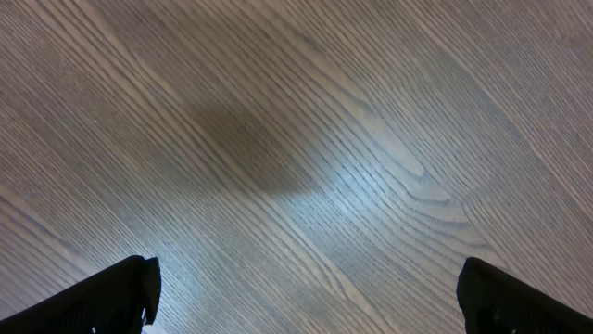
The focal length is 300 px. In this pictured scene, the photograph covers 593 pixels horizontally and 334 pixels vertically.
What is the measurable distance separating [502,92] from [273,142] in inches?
8.58

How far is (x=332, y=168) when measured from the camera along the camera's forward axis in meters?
0.277

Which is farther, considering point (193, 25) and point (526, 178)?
point (526, 178)

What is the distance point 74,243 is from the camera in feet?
0.890

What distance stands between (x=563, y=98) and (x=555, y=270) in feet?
0.557

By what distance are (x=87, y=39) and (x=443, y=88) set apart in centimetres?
31.5

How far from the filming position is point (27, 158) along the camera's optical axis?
0.260 metres

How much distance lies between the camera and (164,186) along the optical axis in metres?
0.269

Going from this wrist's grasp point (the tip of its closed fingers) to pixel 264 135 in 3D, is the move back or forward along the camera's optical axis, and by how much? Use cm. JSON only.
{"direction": "forward", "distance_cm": 17.5}

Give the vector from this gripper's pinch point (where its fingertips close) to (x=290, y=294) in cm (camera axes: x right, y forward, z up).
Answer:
(-0.6, 19.2, -8.8)

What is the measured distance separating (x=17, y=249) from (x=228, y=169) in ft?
0.670

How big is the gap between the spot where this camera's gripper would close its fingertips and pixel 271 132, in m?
0.188

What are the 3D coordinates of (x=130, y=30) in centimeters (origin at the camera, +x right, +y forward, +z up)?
(-14.3, 25.4, 11.7)

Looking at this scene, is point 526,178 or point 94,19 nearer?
point 94,19

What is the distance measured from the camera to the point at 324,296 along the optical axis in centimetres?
29.0

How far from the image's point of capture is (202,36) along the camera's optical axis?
258 mm

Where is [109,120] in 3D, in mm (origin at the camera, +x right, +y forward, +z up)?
(-164, 261, 42)

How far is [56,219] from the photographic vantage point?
268 mm

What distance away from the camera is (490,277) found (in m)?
0.077

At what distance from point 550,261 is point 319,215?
0.787ft

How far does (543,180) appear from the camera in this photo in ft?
0.949

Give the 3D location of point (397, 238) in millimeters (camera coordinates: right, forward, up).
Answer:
(95, 287, -68)

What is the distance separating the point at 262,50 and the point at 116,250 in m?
0.224

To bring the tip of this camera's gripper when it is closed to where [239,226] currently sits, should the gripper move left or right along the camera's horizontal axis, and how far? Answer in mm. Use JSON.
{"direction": "left", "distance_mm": 53}

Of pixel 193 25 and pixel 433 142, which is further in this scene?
pixel 433 142
